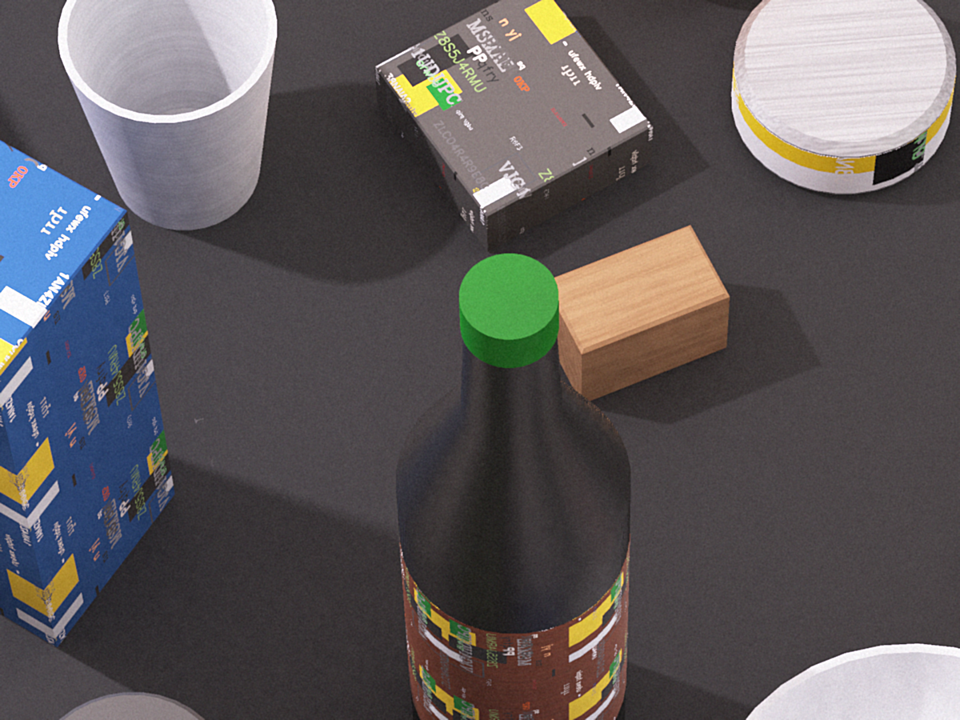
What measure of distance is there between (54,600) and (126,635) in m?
0.039

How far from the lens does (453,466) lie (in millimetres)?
1357

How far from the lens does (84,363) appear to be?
146.3 cm

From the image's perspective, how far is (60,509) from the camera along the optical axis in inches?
59.39

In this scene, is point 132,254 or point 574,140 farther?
point 574,140

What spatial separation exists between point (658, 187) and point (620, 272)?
0.248ft

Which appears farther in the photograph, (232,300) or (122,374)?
(232,300)

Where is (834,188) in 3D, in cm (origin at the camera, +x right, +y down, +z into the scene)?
(13.6, -6.6, 165.6)

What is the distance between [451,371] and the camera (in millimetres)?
1628

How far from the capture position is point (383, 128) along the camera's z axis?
1.683 m

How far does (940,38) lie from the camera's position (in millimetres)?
1657

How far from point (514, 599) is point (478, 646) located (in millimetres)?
40

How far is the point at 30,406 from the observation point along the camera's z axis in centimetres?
143.9

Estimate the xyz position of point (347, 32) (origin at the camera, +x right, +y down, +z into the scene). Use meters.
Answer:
(-0.052, -0.129, 1.706)

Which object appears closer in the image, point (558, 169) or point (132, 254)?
point (132, 254)

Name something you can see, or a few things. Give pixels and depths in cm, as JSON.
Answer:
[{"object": "block", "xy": [640, 314], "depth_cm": 159.3}, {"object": "cup", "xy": [174, 78], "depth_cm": 167.0}]

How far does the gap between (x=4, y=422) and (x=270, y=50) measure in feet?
0.738

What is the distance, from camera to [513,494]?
53.27 inches
